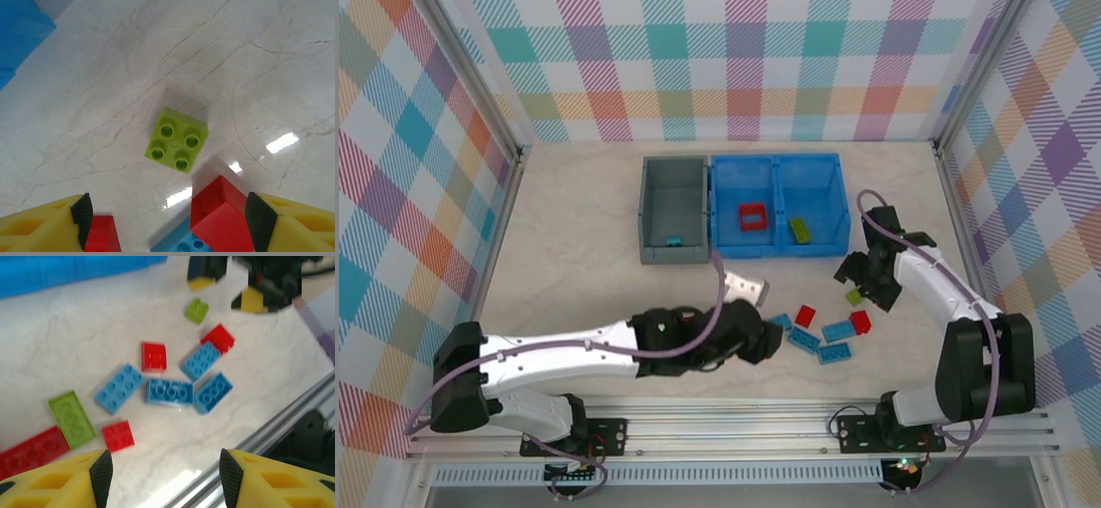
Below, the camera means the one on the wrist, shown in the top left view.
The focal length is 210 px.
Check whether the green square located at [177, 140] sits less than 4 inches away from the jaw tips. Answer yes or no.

yes

